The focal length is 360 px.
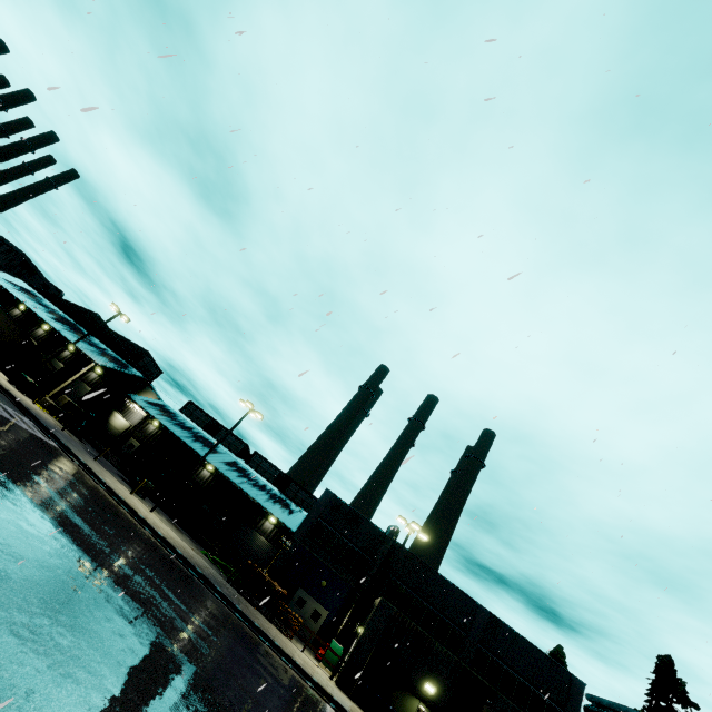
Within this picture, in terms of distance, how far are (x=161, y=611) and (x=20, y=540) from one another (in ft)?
15.6

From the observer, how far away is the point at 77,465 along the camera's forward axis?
2103 cm

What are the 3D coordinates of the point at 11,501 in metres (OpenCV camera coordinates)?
(-9.01, 3.80, 9.31)

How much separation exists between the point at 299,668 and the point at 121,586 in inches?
469

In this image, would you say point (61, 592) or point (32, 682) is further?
point (61, 592)

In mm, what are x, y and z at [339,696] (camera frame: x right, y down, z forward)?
(-821, 17345, 18109)

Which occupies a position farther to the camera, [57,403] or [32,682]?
[57,403]

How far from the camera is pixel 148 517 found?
2186 centimetres

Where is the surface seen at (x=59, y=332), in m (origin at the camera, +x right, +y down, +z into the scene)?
(-29.80, -2.40, 35.78)

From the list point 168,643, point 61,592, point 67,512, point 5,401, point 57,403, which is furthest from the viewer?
point 57,403

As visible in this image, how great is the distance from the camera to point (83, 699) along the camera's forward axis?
5.13m

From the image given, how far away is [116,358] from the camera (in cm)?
4000

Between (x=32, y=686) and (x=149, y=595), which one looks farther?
(x=149, y=595)

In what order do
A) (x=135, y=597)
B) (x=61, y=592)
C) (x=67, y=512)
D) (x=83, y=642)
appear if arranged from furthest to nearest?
(x=67, y=512)
(x=135, y=597)
(x=61, y=592)
(x=83, y=642)

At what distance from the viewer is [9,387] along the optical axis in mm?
25719

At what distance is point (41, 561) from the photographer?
7727 millimetres

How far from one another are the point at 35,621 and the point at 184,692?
3552 mm

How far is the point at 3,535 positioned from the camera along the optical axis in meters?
7.46

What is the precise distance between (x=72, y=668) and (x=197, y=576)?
15.3 meters

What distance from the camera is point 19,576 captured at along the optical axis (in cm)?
658

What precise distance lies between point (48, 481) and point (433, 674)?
22694 mm

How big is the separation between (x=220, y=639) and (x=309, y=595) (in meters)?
19.3

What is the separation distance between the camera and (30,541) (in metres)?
8.15
